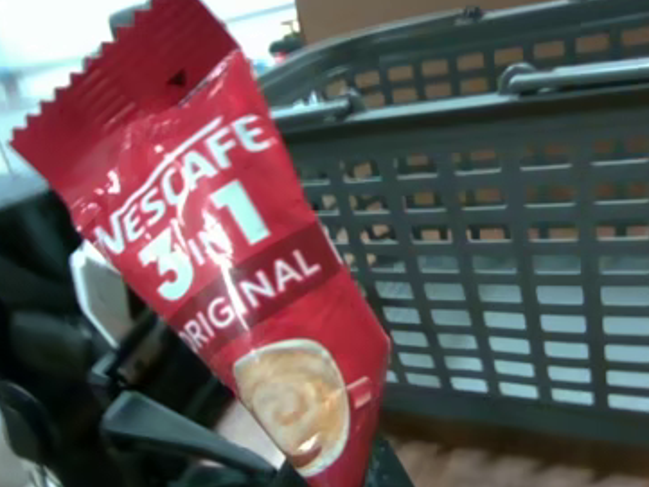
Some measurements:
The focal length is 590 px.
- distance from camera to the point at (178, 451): 0.26 meters
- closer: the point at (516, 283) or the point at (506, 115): the point at (506, 115)
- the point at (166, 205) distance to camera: 0.07 meters
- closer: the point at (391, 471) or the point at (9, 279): the point at (391, 471)
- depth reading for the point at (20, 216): 0.31 meters
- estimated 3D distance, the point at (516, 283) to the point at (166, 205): 0.32 meters
